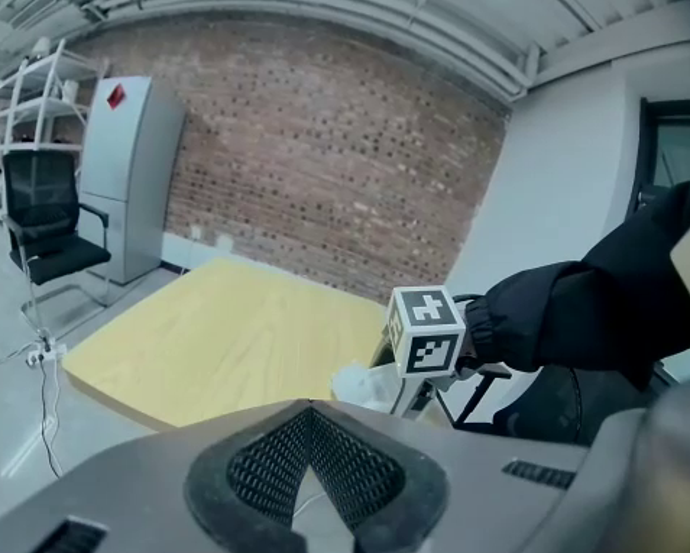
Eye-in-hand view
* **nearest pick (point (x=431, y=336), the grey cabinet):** point (x=431, y=336)
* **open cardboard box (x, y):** not in this picture
